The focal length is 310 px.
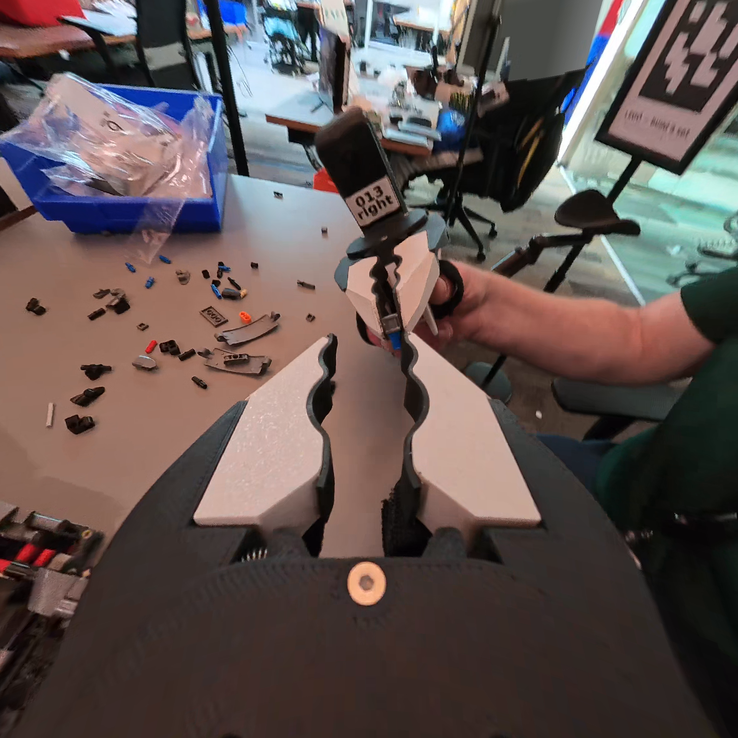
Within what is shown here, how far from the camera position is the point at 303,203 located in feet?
1.786

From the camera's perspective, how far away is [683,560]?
252 mm

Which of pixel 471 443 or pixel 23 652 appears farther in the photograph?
pixel 23 652

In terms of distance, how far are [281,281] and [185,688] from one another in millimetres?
407

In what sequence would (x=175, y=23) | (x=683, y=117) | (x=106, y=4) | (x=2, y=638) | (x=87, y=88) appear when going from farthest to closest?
(x=106, y=4)
(x=175, y=23)
(x=683, y=117)
(x=87, y=88)
(x=2, y=638)

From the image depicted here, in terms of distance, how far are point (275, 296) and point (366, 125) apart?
0.219m

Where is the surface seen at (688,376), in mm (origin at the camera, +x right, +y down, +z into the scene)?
(355, 9, 345)

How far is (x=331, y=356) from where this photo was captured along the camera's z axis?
0.414ft

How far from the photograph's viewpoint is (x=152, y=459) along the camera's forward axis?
24.7 cm

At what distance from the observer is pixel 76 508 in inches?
8.64

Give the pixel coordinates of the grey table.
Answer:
(132, 471)

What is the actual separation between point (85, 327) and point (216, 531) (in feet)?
1.242

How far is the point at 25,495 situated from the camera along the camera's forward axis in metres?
0.221

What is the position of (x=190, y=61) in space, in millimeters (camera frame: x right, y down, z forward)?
(-1118, -1923, 1935)

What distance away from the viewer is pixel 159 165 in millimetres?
421

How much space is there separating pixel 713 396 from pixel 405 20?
563.5 cm

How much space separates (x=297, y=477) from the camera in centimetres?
7.0

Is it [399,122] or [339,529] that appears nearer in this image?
[339,529]
